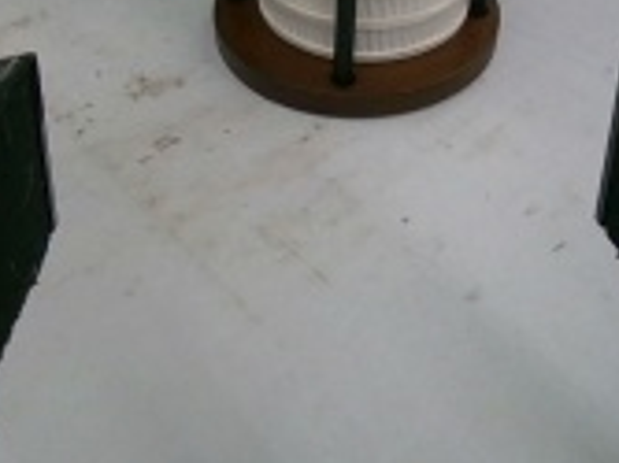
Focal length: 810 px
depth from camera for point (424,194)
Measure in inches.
Approx. 9.9 inches
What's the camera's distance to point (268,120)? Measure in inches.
Approx. 10.8 inches
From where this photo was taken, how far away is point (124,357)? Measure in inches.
Approx. 8.4 inches
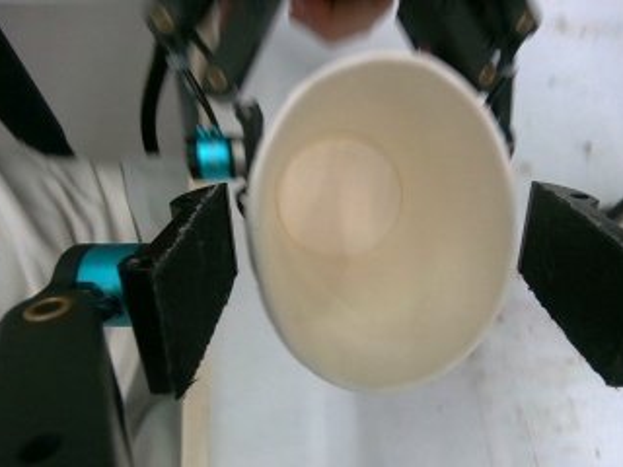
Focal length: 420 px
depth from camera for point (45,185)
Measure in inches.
Approx. 13.6 inches
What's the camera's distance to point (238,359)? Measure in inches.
Approx. 9.2 inches
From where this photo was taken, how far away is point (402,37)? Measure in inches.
Approx. 12.8 inches
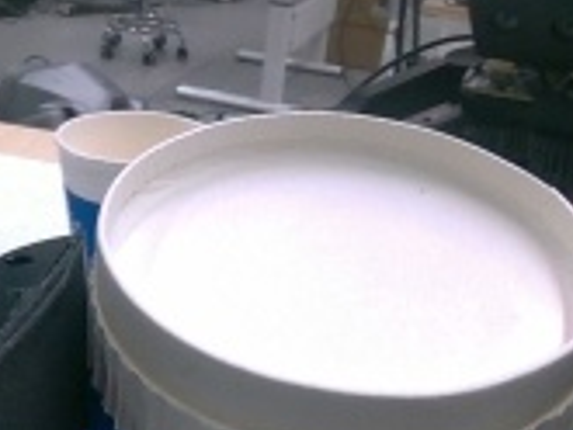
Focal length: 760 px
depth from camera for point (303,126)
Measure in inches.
Approx. 4.4 inches
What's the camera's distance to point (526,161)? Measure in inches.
Approx. 9.1 inches
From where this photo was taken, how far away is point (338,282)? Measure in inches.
Approx. 3.4 inches
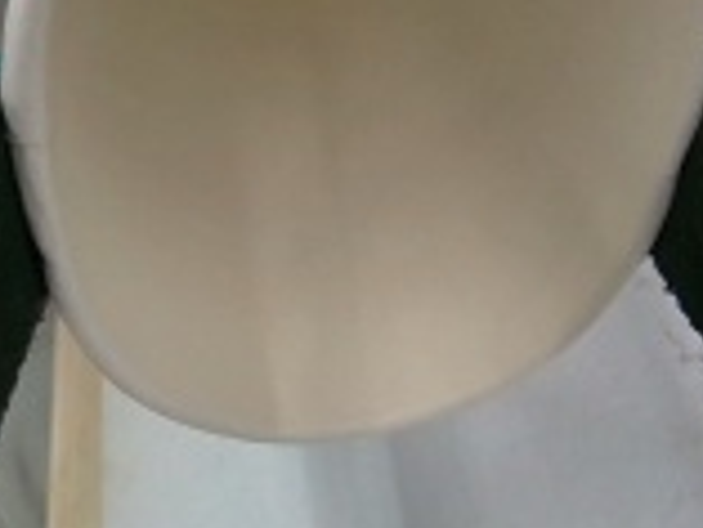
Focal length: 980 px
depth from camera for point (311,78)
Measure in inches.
Approx. 5.9 inches
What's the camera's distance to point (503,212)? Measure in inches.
Approx. 4.8 inches
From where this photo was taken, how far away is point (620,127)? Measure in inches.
Approx. 4.3 inches
